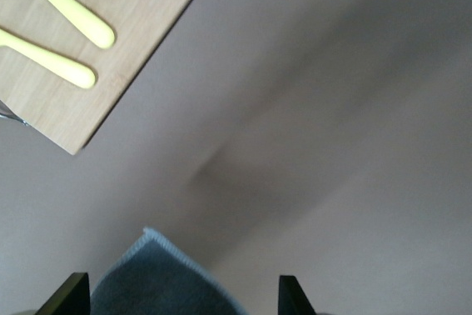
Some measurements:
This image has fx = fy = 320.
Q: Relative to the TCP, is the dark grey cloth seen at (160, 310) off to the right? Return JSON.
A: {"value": false}
